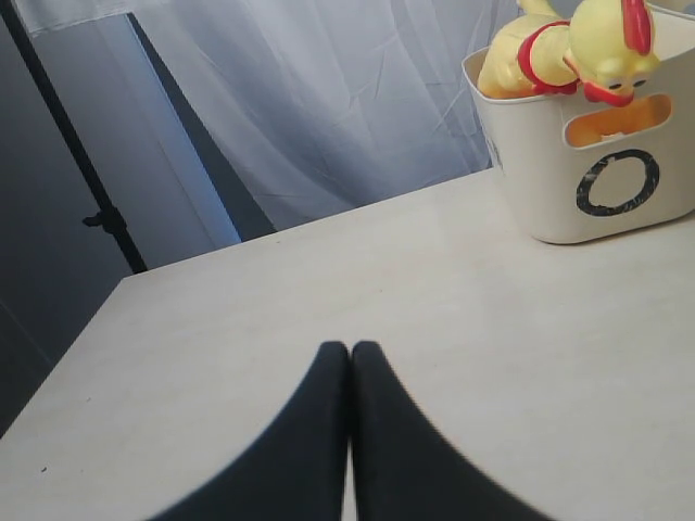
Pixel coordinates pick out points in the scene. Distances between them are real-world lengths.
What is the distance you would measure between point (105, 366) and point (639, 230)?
54.1 centimetres

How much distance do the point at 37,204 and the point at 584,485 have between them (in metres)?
1.08

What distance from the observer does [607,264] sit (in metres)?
0.44

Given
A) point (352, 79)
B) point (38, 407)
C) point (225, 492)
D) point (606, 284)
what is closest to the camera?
point (225, 492)

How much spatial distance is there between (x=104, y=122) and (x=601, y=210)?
0.92 meters

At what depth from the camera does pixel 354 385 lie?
96mm

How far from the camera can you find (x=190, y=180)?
1101 millimetres

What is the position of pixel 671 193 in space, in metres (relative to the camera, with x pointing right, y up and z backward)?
(0.260, 0.034, -0.431)

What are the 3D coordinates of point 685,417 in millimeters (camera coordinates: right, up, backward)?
(189, -101, -301)

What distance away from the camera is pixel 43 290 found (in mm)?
1165

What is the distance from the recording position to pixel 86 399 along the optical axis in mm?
533

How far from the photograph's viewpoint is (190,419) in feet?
1.48

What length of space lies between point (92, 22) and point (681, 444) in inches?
39.92

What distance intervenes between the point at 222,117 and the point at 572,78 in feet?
2.16

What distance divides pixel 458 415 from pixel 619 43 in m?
0.24

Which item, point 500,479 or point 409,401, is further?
point 500,479

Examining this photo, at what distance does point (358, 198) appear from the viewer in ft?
3.14

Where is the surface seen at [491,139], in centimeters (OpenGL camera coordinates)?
(13.5, 9.0, -49.7)

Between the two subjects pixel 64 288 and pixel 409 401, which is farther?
pixel 64 288

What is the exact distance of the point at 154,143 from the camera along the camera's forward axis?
105.9 centimetres

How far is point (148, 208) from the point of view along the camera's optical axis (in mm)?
1141

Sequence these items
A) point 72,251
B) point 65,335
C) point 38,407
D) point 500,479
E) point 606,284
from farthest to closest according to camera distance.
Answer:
point 65,335
point 72,251
point 38,407
point 606,284
point 500,479

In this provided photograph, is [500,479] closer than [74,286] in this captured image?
Yes
